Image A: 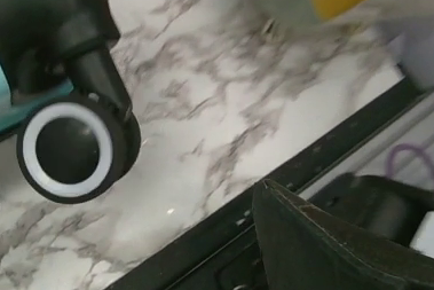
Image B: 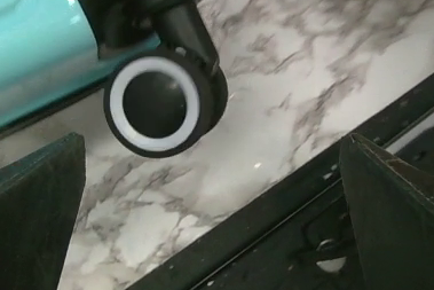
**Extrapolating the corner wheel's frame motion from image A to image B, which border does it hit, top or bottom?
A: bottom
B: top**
B

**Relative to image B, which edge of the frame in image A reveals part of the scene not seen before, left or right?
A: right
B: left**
A

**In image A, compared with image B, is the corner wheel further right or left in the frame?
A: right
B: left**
B

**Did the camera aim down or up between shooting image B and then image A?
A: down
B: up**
B

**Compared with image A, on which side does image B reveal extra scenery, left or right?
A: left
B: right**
A

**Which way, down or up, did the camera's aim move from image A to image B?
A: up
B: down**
B

